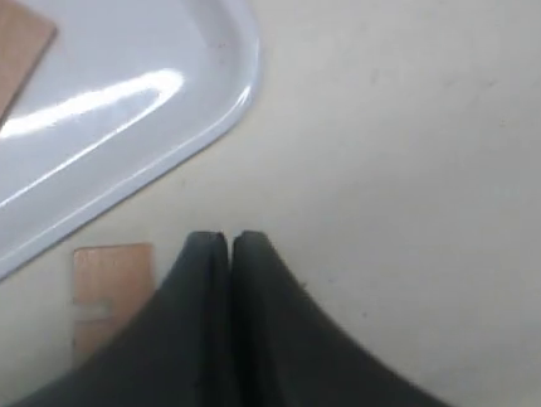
> What depth does the camera see pixel (73,62) at? Report lengths in cm.
20.3 cm
> what depth is pixel (175,154) at
Report lengths in cm.
20.8 cm
> How far does the camera sit from pixel (43,189)? Report lengths in cm.
20.4 cm
